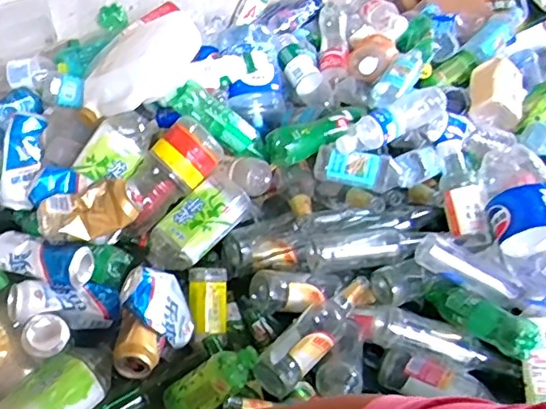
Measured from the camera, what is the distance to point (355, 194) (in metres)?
1.04

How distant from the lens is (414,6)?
150.0 cm

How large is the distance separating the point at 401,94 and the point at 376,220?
0.24 m

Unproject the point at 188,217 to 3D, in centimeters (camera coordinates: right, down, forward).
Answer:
(-14.4, 2.3, 91.6)

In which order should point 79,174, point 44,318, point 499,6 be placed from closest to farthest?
point 44,318 < point 79,174 < point 499,6

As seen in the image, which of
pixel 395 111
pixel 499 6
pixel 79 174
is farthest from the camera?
pixel 499 6

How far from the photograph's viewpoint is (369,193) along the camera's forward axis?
1.01 m

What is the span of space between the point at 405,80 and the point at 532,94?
30.4 cm

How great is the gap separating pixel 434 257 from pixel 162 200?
1.510 ft

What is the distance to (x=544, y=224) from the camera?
2.999ft

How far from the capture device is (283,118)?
3.675ft

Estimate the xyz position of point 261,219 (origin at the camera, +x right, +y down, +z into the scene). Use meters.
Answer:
(-0.027, 0.029, 1.034)

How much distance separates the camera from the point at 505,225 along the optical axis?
3.168 feet

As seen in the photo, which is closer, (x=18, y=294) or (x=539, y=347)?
(x=18, y=294)

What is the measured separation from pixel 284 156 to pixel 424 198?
265 mm

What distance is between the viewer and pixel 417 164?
100.9cm

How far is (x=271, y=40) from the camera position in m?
1.12

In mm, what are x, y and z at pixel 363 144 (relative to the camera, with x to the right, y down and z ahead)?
(157, -107, 1030)

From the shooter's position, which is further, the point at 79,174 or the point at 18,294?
the point at 79,174

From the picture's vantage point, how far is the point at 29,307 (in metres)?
0.76

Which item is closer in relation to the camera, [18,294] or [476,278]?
[18,294]

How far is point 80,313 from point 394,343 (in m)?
0.51

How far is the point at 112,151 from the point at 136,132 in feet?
0.18
